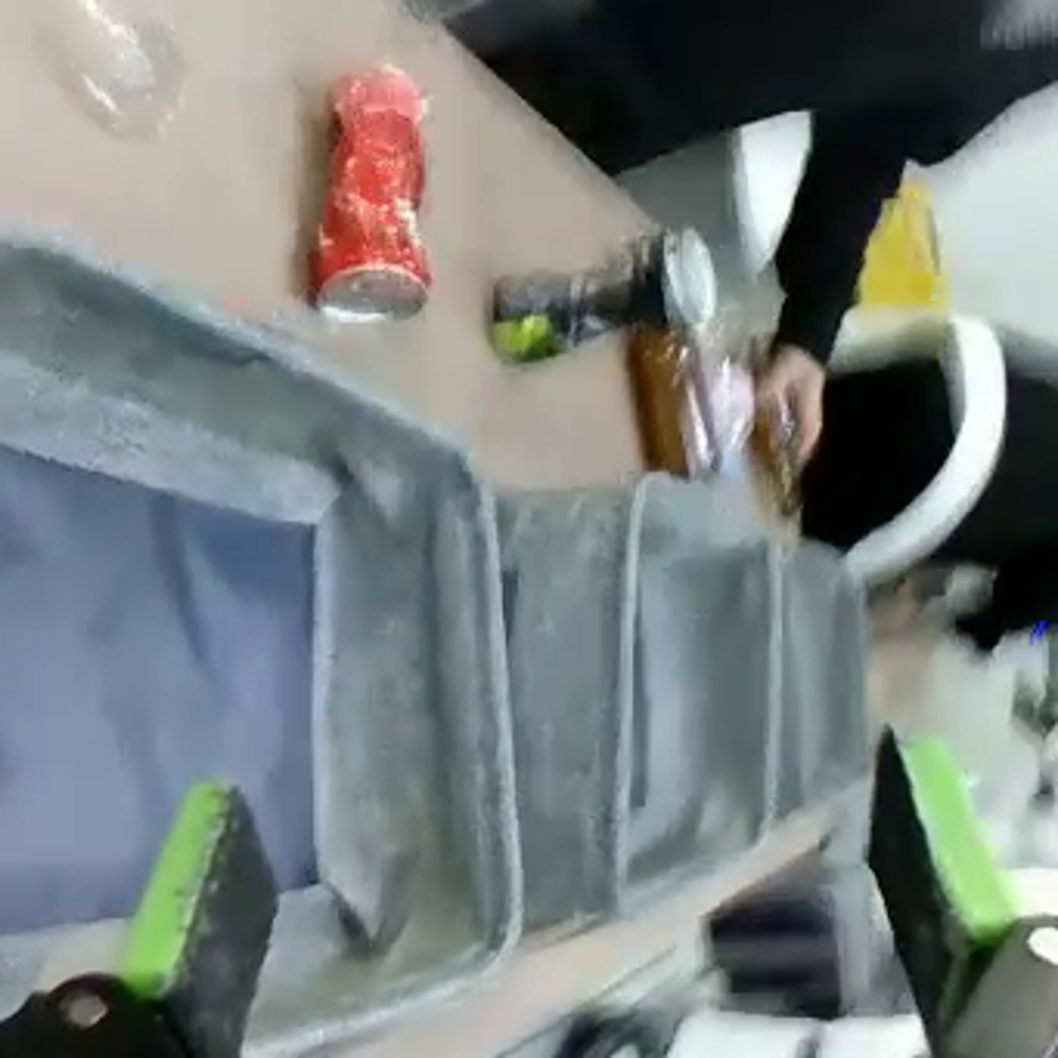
The red can located at (370, 193) has a width of 4.7 cm.
The distance from the Pepsi can located at (603, 299) to the red can located at (370, 193) is 17.6 cm.
From the lens, the Pepsi can located at (603, 299) is about 63.4 cm away.
